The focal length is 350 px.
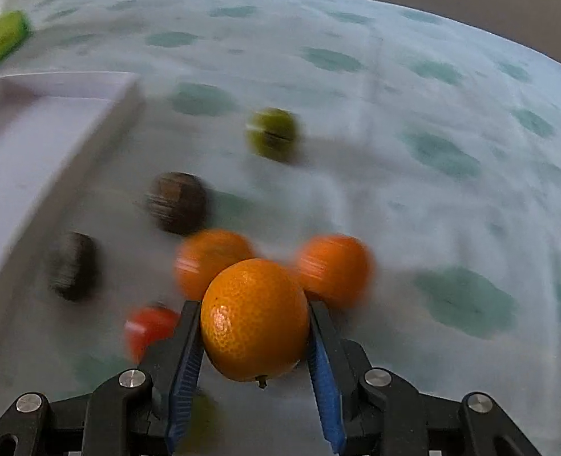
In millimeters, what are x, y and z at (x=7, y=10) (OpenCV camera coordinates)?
(-429, -351, 349)

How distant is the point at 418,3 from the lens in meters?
0.578

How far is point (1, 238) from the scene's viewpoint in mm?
199

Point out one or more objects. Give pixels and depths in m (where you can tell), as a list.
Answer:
- red tomato (150,330): 0.148 m
- tray (27,200)
- green tomato (273,131): 0.224 m

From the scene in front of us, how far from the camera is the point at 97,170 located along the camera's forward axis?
0.239 meters

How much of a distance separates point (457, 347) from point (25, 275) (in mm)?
270

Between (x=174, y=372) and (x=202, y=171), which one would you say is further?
(x=202, y=171)

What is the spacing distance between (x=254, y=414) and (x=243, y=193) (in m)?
0.136

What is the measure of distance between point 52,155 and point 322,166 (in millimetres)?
220

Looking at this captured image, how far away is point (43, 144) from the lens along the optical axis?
0.252m

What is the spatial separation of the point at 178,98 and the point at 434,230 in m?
0.235

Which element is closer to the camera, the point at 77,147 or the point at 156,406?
the point at 156,406

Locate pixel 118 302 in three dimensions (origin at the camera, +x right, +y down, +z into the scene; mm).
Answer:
(-92, 43, 183)

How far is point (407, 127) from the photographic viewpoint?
0.273 m

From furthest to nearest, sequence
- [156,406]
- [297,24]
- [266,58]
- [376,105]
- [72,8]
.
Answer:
[72,8], [297,24], [266,58], [376,105], [156,406]

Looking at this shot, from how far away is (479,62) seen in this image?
1.186 ft

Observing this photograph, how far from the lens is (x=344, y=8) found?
1.380ft

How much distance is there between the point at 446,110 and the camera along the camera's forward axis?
0.291 m
